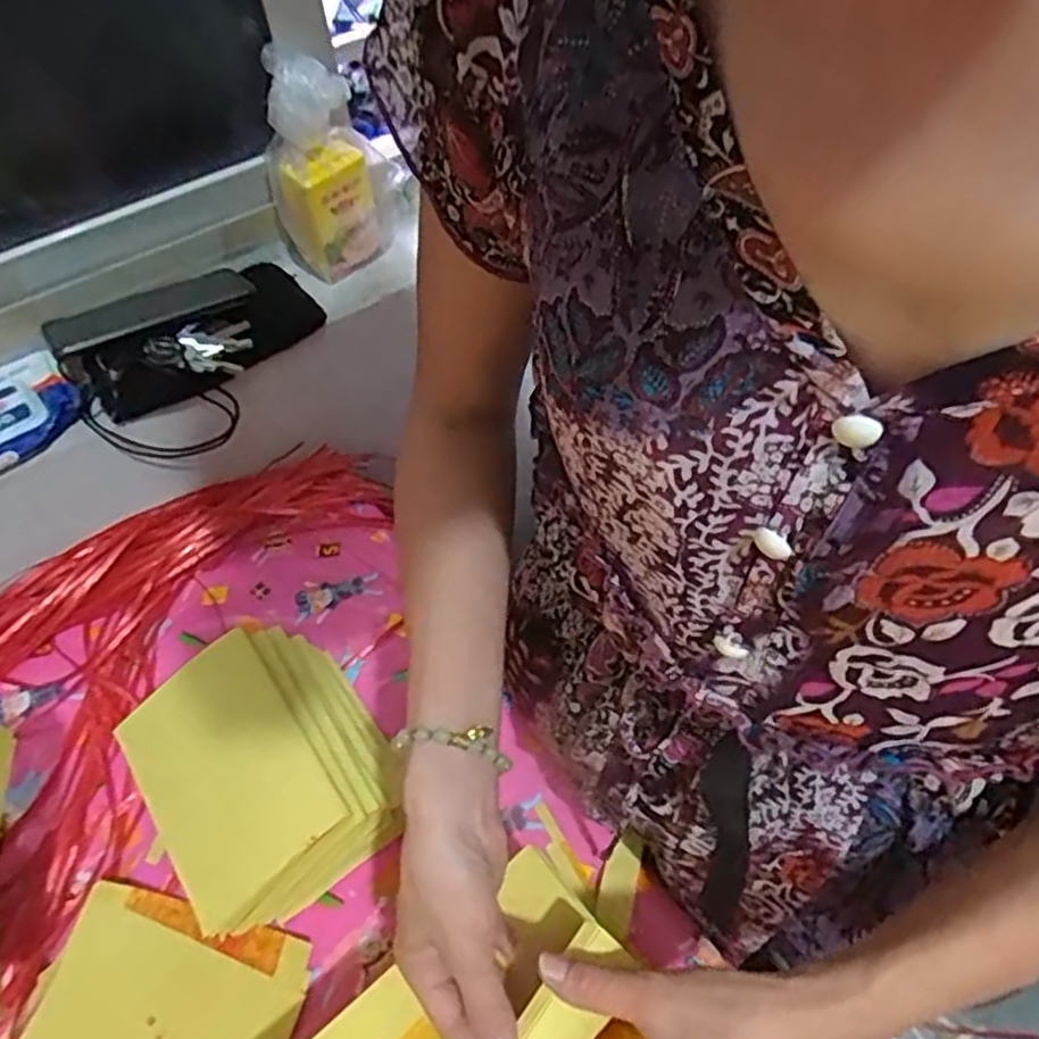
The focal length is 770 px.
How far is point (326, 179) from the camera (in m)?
0.655
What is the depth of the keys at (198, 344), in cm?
65.7
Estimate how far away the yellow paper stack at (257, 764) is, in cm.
55.0
